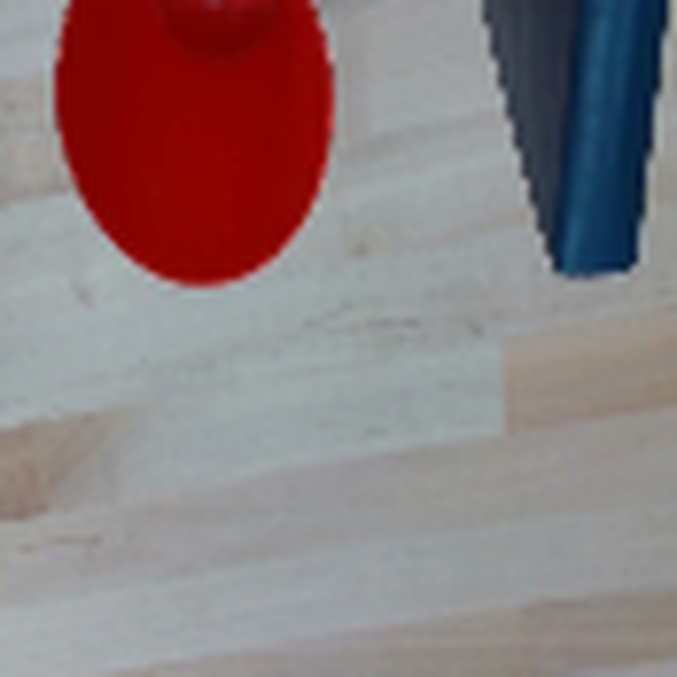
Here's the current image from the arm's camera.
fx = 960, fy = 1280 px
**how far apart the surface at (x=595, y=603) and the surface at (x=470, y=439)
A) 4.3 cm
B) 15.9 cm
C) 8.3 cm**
C)

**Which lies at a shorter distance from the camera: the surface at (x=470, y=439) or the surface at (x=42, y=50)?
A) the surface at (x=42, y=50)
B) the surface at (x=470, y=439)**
A)

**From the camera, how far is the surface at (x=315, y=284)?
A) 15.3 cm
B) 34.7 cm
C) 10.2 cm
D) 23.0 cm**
B)

